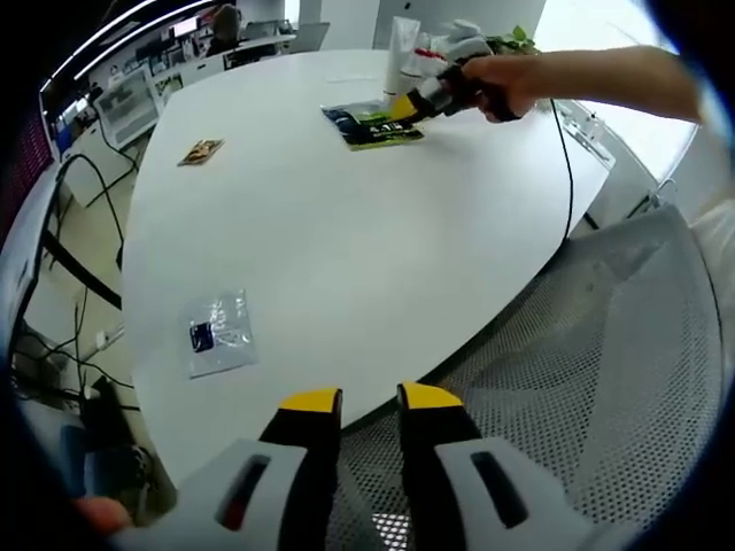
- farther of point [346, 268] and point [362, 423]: point [346, 268]
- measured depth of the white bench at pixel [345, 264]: 0.201 metres
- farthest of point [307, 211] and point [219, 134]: point [219, 134]
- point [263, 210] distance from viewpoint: 0.220 metres
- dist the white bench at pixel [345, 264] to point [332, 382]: 0.095 metres
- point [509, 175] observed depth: 0.311 metres
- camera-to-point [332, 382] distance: 0.156 metres
